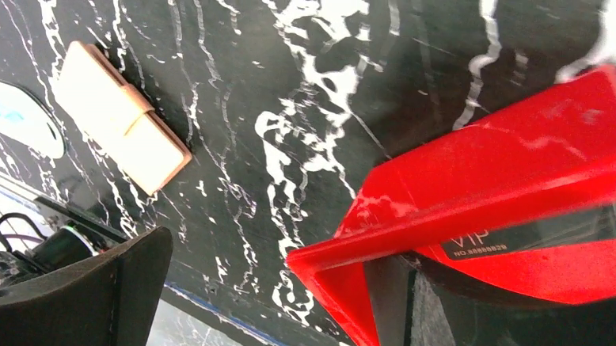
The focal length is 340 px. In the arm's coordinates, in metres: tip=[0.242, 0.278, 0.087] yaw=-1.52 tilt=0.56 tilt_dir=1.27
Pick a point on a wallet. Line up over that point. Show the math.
Wallet: at (109, 110)
Where the gripper would land: (329, 156)
Error right in the image ≈ -0.158 m
Error up in the image ≈ 0.001 m
Image right, in the arm's axes = (cos(yaw), sin(yaw)) = (cos(-1.52), sin(-1.52)) = (0.051, -0.999)
Image up, in the arm's axes = (-sin(yaw), cos(yaw)) = (0.999, 0.051)
Move = error right × image right + error up × image up = -0.158 × (0.051, -0.999) + 0.001 × (0.999, 0.051) = (-0.007, 0.158) m
New position = tip + move = (0.242, 0.278) + (-0.007, 0.158) = (0.235, 0.436) m
Length of the move = √((-0.007)² + 0.158²) = 0.158 m
Lined up before the move (within 0.02 m)? 0.158 ≥ 0.02, so no
